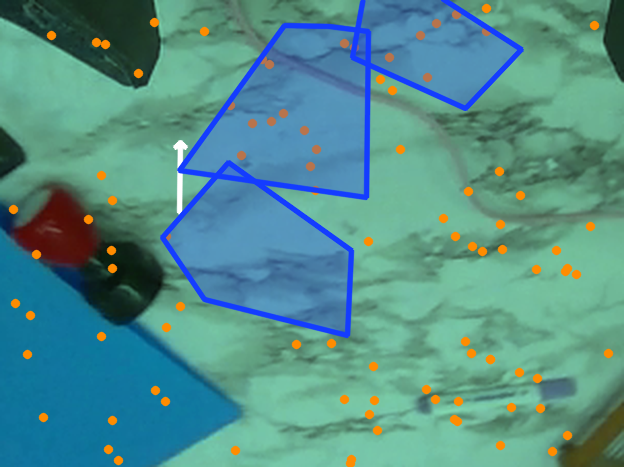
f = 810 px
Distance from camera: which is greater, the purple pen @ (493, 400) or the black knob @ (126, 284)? purple pen
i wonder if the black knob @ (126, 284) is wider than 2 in no
